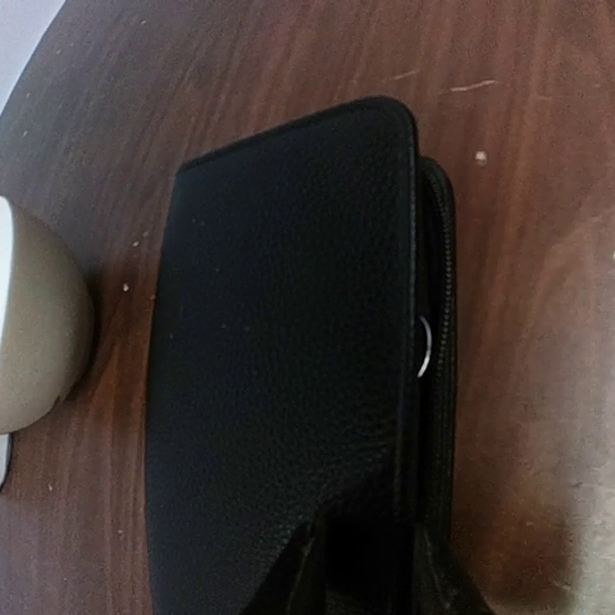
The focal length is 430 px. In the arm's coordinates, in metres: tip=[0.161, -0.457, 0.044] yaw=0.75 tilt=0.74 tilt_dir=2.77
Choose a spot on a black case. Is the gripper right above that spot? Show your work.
Black case: at (299, 434)
Going straight down, the gripper lands at: (367, 543)
Error right in the picture ≈ -0.015 m
Error up in the picture ≈ 0.026 m
Picture right, in the arm's axes = (cos(yaw), sin(yaw)) = (cos(0.75), sin(0.75)) = (0.732, 0.682)
Picture up, in the arm's axes = (-sin(yaw), cos(yaw)) = (-0.682, 0.732)
Move = error right * picture right + error up * picture up = -0.015 * (0.732, 0.682) + 0.026 * (-0.682, 0.732) = (-0.029, 0.009) m
Goal = tip + move = (0.161, -0.457) + (-0.029, 0.009) = (0.132, -0.448) m
Distance to move = sqrt((-0.029)^2 + 0.009^2) = 0.030 m
Lined up (within 0.02 m)? 0.030 >= 0.02, so no
